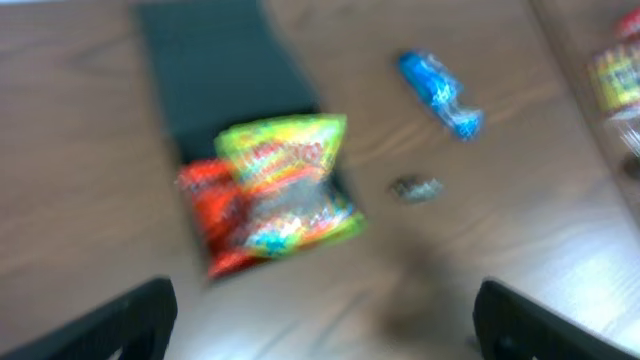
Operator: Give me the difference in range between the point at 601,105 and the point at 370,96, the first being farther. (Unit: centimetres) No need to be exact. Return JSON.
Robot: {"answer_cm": 15}
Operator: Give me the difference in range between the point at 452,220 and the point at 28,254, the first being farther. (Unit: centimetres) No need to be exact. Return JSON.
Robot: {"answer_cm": 16}
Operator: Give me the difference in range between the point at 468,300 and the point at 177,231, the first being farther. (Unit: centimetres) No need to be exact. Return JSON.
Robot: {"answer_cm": 9}
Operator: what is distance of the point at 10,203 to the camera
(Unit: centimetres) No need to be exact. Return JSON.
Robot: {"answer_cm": 38}
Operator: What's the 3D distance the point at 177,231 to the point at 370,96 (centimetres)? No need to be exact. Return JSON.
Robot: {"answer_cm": 36}
